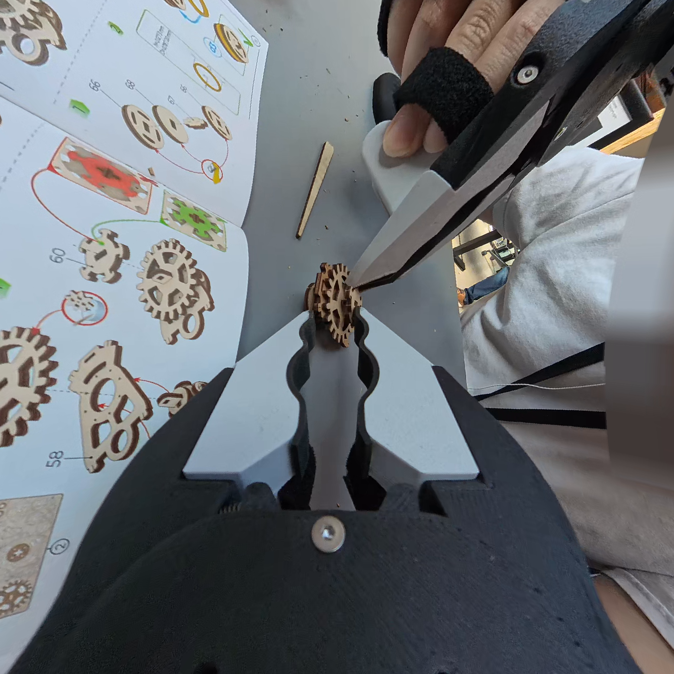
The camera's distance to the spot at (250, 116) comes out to 16.6 centimetres.
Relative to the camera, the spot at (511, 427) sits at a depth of 31.2 centimetres.
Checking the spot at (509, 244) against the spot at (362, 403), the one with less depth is the spot at (362, 403).
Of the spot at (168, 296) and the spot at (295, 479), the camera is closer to the spot at (168, 296).
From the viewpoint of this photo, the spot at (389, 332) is 11.2 centimetres away.
